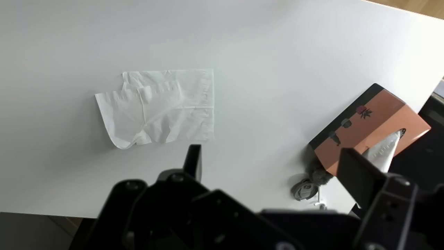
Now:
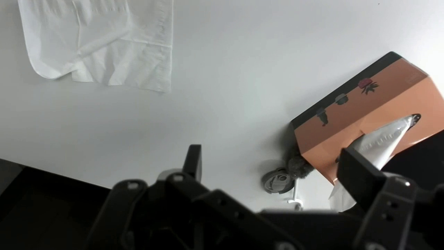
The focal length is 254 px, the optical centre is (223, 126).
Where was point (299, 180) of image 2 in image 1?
[322, 186]
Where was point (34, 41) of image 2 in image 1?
[110, 123]
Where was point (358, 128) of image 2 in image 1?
[364, 145]
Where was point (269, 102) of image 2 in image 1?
[290, 132]
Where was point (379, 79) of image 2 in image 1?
[371, 106]
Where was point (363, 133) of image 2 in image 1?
[368, 147]
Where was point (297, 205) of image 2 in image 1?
[321, 205]
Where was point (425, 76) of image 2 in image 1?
[403, 104]
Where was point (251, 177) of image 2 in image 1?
[282, 190]
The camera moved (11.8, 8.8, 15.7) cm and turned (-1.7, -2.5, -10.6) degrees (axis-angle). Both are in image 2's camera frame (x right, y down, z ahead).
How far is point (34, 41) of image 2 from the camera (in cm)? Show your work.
Match in image 1: (110, 123)
Lens distortion: small
With the camera's turn undone = (110, 123) rotated by (1.7, 2.5, 10.6) degrees = (126, 96)
Disparity in x = 126 - 34 = 92 px
Pixels from centre = 126 - 223 = -97 px
Depth = (focal length · move right - pixels from centre · move ahead) / disparity = (254 · 11.8 - (-97) · 15.7) / 92 = (2997.2 - (-1522.9)) / 92 = 4520.1 / 92 = 49.1 cm
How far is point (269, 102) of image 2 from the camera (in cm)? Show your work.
Match in image 1: (290, 132)
Lens distortion: small
With the camera's turn undone = (290, 132) rotated by (1.7, 2.5, 10.6) degrees = (300, 138)
Disparity in y = 138 - 102 = 36 px
Pixels from centre = 138 - 126 = 12 px
Depth = (focal length · move down - pixels from centre · move ahead) / disparity = (254 · 8.8 - 12 · 15.7) / 36 = (2235.2 - 188.4) / 36 = 2046.8 / 36 = 56.9 cm
